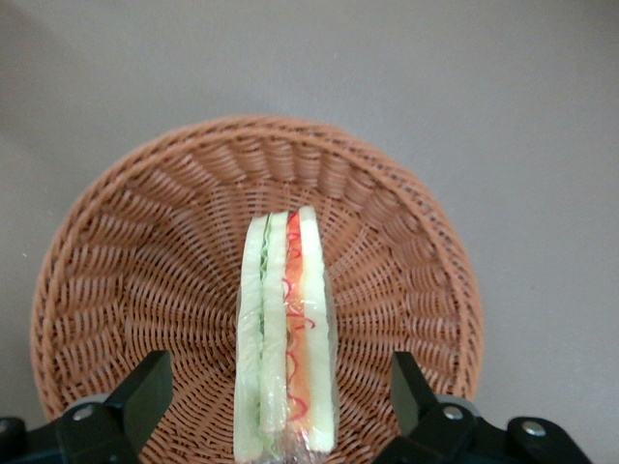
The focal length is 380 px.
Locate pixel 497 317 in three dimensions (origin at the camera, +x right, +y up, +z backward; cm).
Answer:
(15.1, -6.5, -30.4)

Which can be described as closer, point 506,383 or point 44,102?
point 44,102

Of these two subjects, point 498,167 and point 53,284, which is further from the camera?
point 498,167

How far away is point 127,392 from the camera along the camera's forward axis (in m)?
0.116

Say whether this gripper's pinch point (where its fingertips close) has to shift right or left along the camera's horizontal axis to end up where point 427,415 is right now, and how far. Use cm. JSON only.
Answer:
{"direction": "right", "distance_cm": 4.4}

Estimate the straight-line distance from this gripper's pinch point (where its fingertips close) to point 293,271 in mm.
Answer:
63

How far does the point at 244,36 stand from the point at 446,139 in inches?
6.91

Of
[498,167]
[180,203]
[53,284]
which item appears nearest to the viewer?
[53,284]

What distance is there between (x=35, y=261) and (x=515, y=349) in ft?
1.278

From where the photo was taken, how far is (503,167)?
29.7 cm

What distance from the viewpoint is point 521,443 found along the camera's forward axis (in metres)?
0.091

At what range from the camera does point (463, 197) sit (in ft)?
0.975

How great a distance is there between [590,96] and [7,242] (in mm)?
470

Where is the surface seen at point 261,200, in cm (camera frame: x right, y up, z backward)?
(-3.7, 2.7, -27.9)

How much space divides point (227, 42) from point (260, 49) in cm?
2.6

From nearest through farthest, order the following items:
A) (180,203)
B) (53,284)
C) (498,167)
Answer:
(53,284), (180,203), (498,167)

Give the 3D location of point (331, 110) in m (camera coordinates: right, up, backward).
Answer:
(0.015, 0.098, -0.291)

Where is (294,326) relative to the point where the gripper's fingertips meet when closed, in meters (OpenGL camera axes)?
(0.003, 0.006, -0.033)

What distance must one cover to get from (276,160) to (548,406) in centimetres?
29.8

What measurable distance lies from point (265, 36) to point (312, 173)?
0.117 m

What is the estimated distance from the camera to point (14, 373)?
0.964ft

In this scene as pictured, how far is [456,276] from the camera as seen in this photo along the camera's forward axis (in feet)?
0.783

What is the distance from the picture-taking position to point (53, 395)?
243 millimetres

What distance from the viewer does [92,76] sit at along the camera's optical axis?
11.15 inches

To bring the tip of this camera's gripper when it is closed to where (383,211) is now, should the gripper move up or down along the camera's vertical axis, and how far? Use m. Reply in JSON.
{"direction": "up", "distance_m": 0.070}

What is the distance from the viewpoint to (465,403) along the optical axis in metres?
0.119

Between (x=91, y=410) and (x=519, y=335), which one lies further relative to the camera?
(x=519, y=335)
